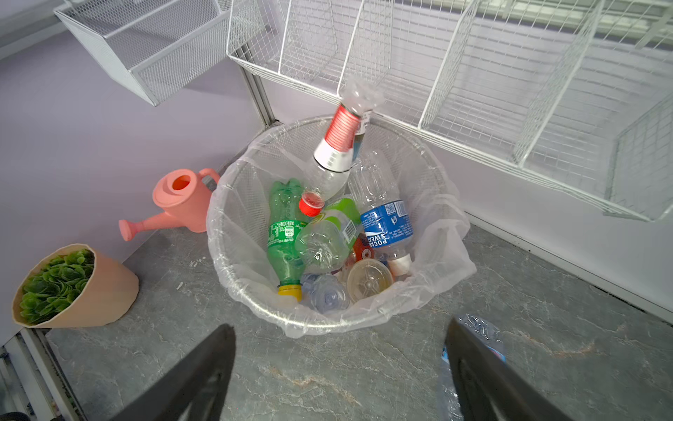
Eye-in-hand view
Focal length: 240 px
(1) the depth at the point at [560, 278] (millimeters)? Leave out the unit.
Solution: 467
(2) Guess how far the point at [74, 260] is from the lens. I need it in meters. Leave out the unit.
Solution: 0.449
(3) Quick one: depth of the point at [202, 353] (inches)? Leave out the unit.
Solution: 3.0
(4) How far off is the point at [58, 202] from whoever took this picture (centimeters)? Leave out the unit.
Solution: 45.0
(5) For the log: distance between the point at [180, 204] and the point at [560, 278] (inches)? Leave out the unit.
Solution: 30.6
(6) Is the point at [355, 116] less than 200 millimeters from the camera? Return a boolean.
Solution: False
